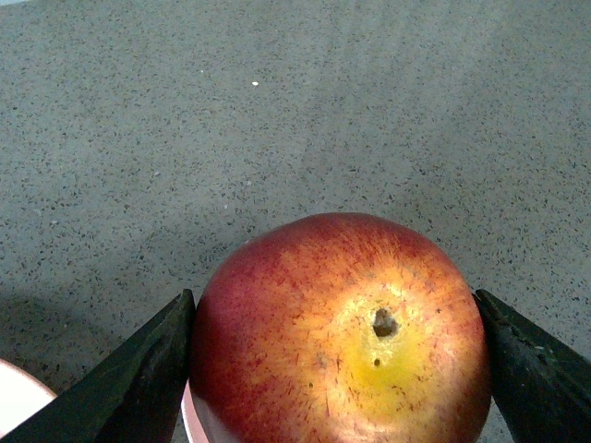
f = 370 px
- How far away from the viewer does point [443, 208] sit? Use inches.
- Roughly 9.6 in.
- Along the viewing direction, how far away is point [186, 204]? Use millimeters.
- Roughly 224 mm.
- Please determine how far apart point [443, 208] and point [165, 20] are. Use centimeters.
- Roughly 27.8 cm.
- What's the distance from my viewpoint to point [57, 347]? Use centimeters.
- Roughly 17.6 cm.
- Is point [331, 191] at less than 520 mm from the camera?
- Yes.
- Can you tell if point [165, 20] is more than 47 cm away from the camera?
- No.
